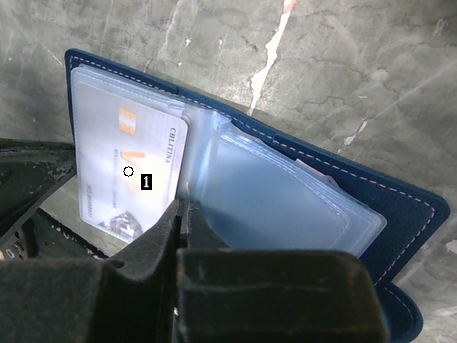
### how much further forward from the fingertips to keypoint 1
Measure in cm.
1.5 cm

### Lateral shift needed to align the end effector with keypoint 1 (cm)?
left by 2.8 cm

